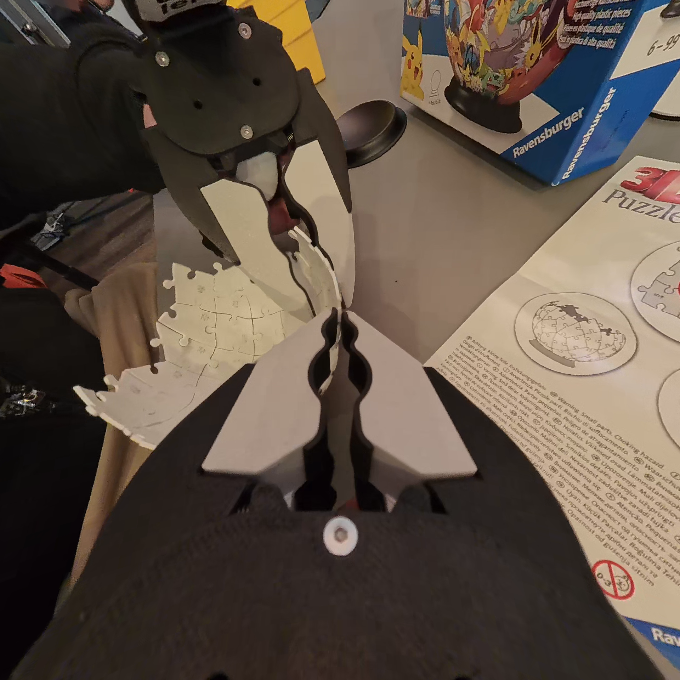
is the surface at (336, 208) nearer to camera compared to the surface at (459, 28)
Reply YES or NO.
YES
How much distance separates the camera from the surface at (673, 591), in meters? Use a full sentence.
Judging by eye, the surface at (673, 591) is 0.102 m from the camera.
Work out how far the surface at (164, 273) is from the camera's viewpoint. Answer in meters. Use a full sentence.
The photo places the surface at (164, 273) at a depth of 0.331 m.
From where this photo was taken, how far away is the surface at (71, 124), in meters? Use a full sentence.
From where the picture was taken, the surface at (71, 124) is about 0.215 m away.
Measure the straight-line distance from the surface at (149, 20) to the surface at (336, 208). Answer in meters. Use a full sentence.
A straight line from the surface at (149, 20) to the surface at (336, 208) would be 0.105 m long.
